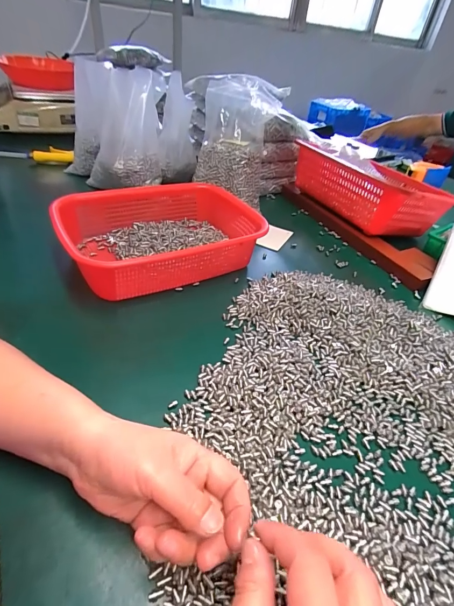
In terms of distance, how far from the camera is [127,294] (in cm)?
42.8

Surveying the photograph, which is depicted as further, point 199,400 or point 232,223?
point 232,223

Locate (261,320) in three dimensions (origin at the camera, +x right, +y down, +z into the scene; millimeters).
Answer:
(45, 23, 433)

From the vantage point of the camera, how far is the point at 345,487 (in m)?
0.279

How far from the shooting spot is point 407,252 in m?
0.582

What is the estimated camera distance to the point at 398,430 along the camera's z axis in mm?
327

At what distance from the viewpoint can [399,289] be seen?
1.750 feet

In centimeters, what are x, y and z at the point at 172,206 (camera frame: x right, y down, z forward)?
(-9.9, -17.5, 59.4)

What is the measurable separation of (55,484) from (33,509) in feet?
0.065

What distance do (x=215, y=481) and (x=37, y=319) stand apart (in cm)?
31.2

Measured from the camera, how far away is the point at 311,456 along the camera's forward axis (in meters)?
0.299

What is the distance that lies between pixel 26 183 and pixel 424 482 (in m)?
1.024

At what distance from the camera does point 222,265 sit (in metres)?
0.489

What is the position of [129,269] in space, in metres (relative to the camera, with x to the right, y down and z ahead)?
(-0.118, -0.041, 0.395)

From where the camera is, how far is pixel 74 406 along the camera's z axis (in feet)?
0.790

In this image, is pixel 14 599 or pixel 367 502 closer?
pixel 14 599

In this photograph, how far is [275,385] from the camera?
0.349 metres

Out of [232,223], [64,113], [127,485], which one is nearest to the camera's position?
[127,485]

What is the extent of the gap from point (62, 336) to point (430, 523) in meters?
0.425

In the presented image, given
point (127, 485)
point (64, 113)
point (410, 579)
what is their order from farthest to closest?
point (64, 113) > point (410, 579) > point (127, 485)

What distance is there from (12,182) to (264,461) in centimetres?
94.1

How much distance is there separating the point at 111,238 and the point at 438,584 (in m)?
0.551

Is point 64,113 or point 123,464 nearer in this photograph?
point 123,464
